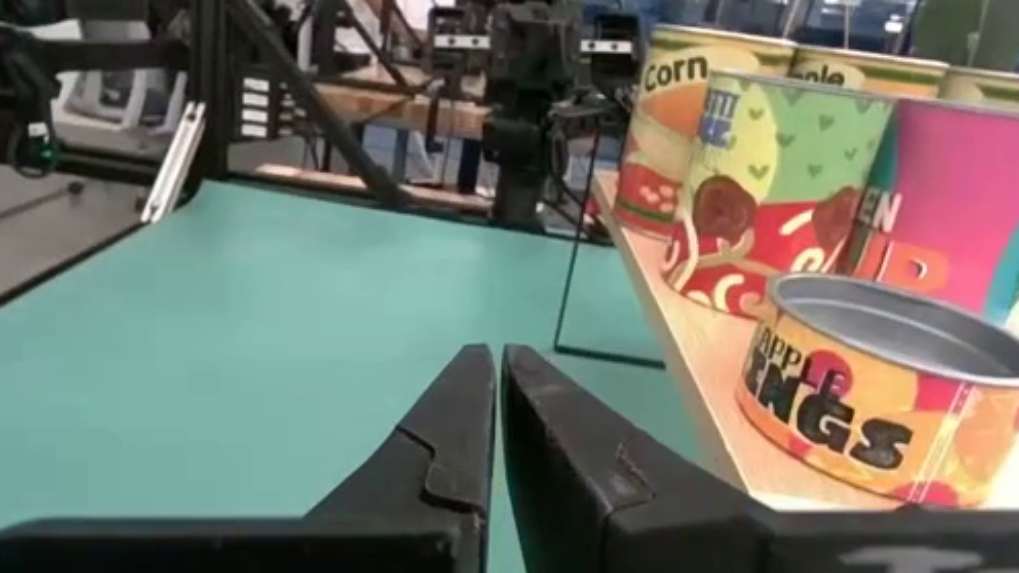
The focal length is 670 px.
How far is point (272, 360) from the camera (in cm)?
48.5
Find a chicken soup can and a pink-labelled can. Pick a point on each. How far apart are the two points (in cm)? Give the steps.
Chicken soup can: at (789, 130), depth: about 22.0 cm
Pink-labelled can: at (976, 165), depth: about 21.8 cm
Difference across the image: about 6.2 cm
Depth difference = 22.0 - 21.8 = 0.2 cm
Distance = sqrt(difference across the image^2 + depth difference^2) = sqrt(6.2^2 + 0.2^2) = 6.2 cm
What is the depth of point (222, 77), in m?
0.745
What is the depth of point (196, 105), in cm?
73.0
